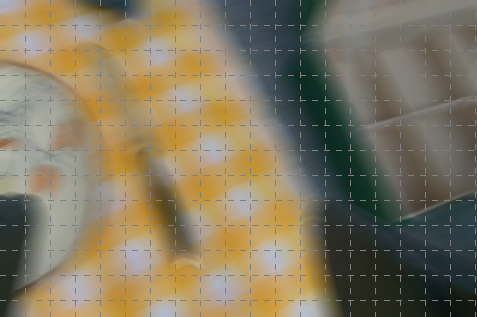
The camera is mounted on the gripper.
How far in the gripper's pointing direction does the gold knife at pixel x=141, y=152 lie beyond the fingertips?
Around 17.9 cm forward.
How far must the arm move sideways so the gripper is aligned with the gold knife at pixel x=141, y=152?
3.0 cm to the left to line up with the gold knife at pixel x=141, y=152.
